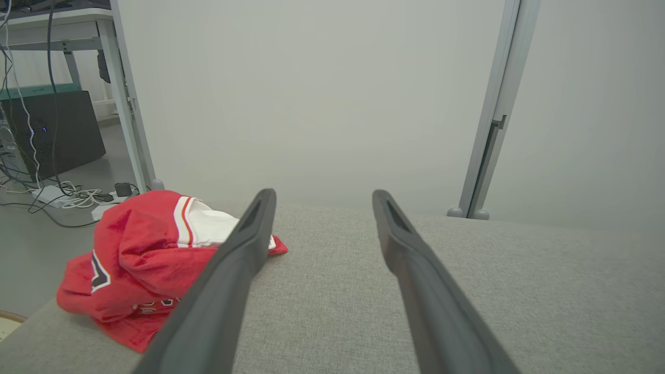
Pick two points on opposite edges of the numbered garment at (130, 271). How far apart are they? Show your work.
Physical size ≈ 16.0 cm
Endpoints: (95, 321), (186, 196)
Apparent size = √((186 - 95)² + (321 - 196)²) = 155 px
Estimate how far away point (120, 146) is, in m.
1.830
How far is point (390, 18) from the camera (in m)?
0.568
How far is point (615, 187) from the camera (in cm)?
62.0
